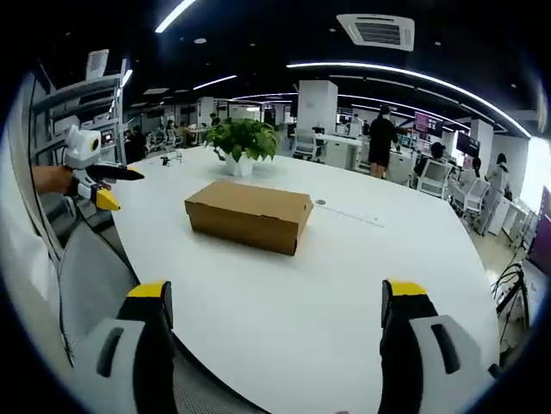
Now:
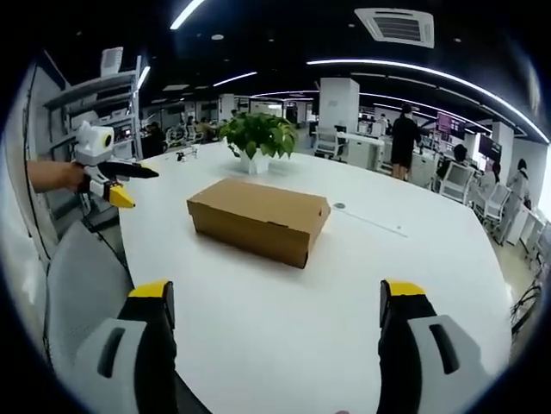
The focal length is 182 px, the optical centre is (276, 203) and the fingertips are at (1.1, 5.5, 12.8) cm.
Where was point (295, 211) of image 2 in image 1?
[284, 206]
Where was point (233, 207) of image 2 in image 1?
[228, 204]
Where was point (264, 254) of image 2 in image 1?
[257, 245]
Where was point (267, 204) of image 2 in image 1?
[258, 201]
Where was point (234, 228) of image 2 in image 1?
[230, 223]
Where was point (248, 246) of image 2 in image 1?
[242, 239]
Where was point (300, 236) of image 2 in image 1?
[290, 227]
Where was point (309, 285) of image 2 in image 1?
[299, 272]
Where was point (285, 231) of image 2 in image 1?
[276, 223]
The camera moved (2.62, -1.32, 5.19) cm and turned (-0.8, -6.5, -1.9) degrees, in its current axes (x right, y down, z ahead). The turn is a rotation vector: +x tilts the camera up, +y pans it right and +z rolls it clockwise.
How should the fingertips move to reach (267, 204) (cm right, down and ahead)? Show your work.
In image 1: (258, 201)
Lens distortion: small
With the camera's turn undone = (258, 201) rotated by (0.8, 6.5, 1.9) degrees = (279, 198)
Disparity in x = 279 - 267 = 12 px
Pixels from centre = 279 - 276 = 3 px
Depth = (focal length * move right - pixels from centre * move ahead) / disparity = (182 * 2.62 - 3 * 5.19) / 12 = (476.84 - 15.57) / 12 = 461.27 / 12 = 38.4 cm
Right of the camera = (x - centre x) * depth / focal length = (267 - 276) * 38.4 / 182 = -1.9 cm
Down from the camera = (y - centre y) * depth / focal length = (204 - 203) * 38.4 / 182 = 0.2 cm
From the fingertips = (right, down, depth) - fingertips = (-1.9, 0.2, 38.4) - (1.1, 5.5, 12.8) = (-3.0, -5.3, 25.6) cm
Between the fingers? no
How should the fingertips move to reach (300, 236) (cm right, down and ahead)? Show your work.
In image 1: (290, 227)
Lens distortion: small
With the camera's turn undone = (290, 227) rotated by (0.8, 6.5, 1.9) degrees = (310, 226)
Disparity in x = 310 - 300 = 10 px
Pixels from centre = 310 - 276 = 34 px
Depth = (focal length * move right - pixels from centre * move ahead) / disparity = (182 * 2.62 - 34 * 5.19) / 10 = (476.84 - 176.46) / 10 = 300.38 / 10 = 30.0 cm
Right of the camera = (x - centre x) * depth / focal length = (300 - 276) * 30.0 / 182 = 4.0 cm
Down from the camera = (y - centre y) * depth / focal length = (236 - 203) * 30.0 / 182 = 5.4 cm
From the fingertips = (right, down, depth) - fingertips = (4.0, 5.4, 30.0) - (1.1, 5.5, 12.8) = (2.9, -0.1, 17.2) cm
Between the fingers? no
